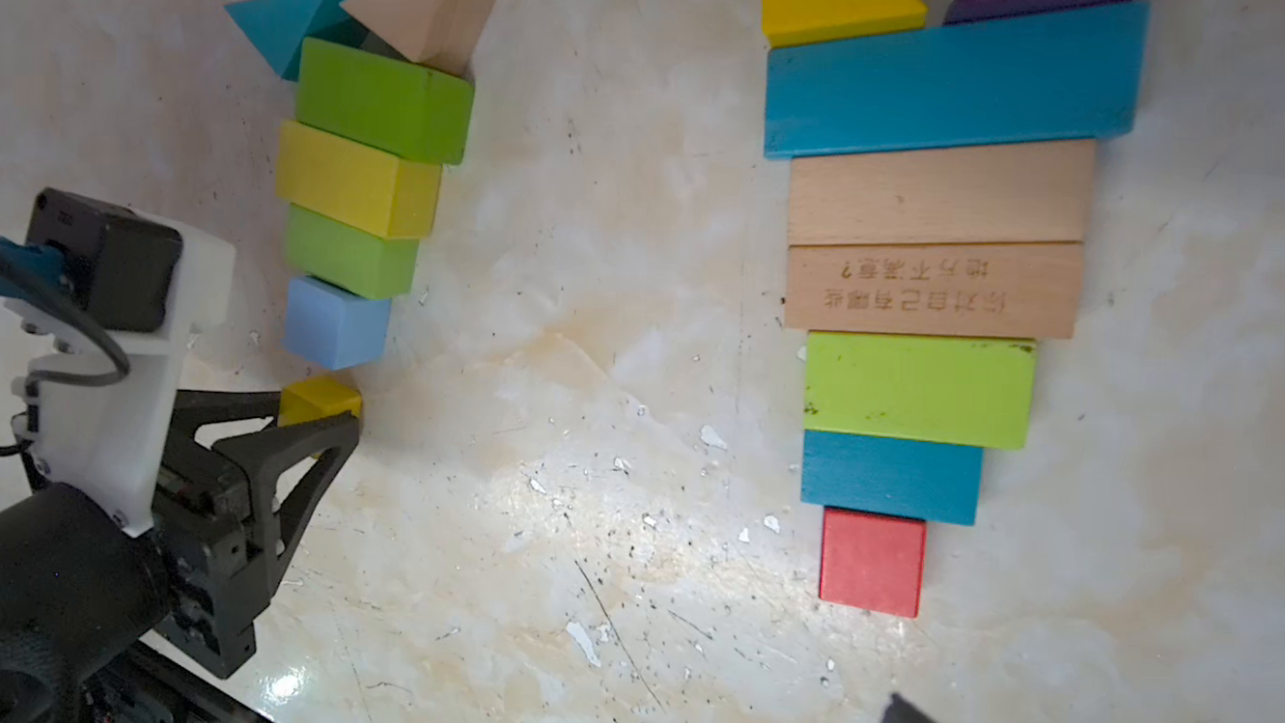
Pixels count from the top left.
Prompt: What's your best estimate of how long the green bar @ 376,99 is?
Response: Roughly 6.7 cm.

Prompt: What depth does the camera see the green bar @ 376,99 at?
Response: Roughly 24.0 cm.

